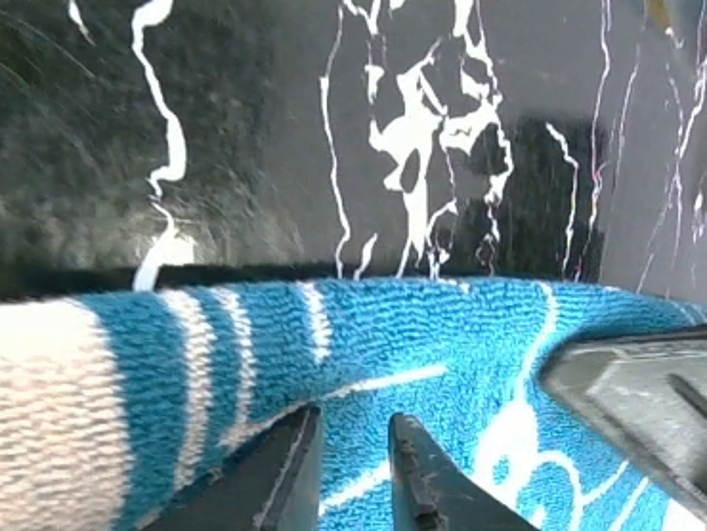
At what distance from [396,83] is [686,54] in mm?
140

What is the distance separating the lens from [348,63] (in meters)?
0.148

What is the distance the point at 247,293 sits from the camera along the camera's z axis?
0.427 feet

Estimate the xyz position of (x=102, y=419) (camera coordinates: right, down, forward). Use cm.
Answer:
(-3.7, 2.3, 10.8)

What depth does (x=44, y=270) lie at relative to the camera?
112 mm

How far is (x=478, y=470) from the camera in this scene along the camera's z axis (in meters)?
0.188

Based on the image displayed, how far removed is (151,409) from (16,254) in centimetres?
3.0

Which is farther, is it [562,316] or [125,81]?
[562,316]

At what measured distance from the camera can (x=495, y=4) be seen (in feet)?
0.578

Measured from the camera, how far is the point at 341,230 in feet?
0.503

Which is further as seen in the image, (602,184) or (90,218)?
(602,184)

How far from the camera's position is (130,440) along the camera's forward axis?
0.368ft

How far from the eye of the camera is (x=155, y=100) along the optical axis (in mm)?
121

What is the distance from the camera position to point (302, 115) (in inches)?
5.59

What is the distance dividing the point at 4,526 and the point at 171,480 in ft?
0.089

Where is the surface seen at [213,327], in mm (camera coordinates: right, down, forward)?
(-23, 10, 121)

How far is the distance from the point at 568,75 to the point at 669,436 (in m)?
0.102

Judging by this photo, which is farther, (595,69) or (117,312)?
(595,69)

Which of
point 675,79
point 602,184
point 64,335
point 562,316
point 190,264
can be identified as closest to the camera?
point 64,335

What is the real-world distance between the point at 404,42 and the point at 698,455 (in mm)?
139

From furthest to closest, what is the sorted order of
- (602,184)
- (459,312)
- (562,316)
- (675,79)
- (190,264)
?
(675,79) > (602,184) > (562,316) > (459,312) > (190,264)

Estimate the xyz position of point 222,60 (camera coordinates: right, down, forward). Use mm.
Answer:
(-22, -34, 128)

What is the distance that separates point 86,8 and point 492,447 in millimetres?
138
